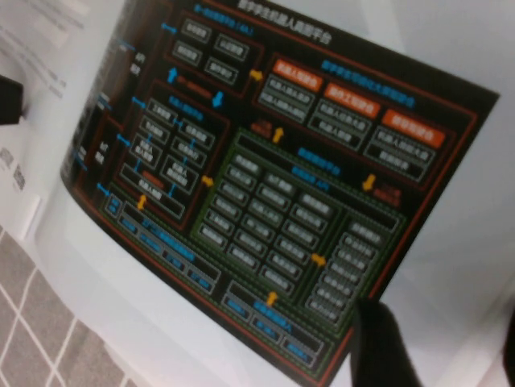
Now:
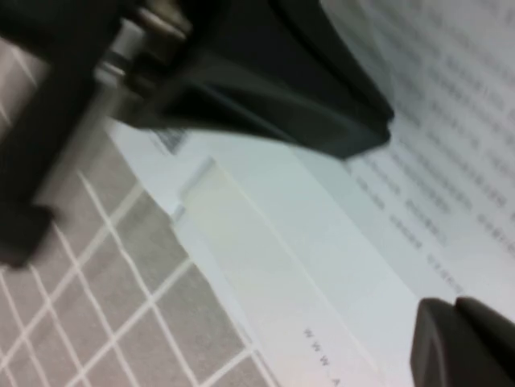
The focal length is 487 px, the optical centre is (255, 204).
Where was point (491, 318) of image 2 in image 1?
on the gripper
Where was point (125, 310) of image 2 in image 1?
out of view
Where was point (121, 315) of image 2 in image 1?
out of view
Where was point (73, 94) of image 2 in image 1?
out of view
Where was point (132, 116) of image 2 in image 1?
moved
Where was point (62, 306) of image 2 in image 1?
out of view
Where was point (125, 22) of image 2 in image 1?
out of view
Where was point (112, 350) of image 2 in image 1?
out of view
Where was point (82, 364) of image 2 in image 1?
out of view
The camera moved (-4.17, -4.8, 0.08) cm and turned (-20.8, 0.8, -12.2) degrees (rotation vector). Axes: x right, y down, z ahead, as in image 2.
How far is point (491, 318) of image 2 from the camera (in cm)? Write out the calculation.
In image 1: it moves with the camera, so can't triangulate
Depth by eye ≈ 10.4 cm
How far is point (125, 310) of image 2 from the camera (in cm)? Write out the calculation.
In image 1: out of view, so can't triangulate
Depth by eye ≈ 26.6 cm
